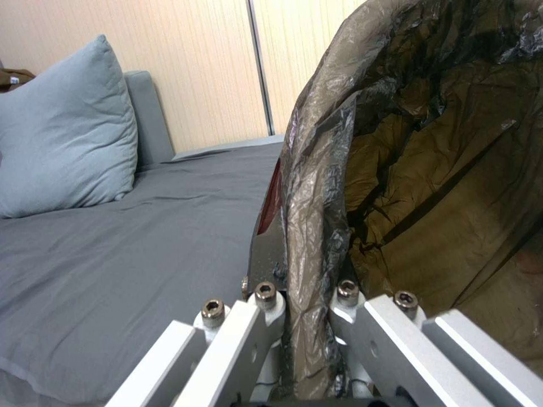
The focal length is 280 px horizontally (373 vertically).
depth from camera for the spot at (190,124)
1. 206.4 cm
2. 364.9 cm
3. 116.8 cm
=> 3
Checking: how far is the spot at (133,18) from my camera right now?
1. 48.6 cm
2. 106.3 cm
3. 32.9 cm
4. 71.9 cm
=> 2
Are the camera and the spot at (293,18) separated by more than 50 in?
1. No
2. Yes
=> 1
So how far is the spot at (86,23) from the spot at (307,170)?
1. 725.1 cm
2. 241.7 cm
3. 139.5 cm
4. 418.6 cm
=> 3
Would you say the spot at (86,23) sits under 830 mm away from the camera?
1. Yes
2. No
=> 2
